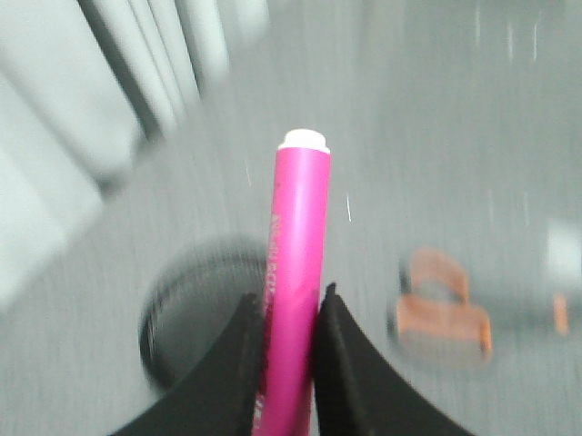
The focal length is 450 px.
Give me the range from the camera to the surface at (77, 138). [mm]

441 mm

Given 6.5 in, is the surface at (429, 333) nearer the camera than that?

nope

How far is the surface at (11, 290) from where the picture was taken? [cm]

37.5 cm

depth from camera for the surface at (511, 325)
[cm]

31.9 cm

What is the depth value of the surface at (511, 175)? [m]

0.423 m

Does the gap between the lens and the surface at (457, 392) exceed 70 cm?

nope

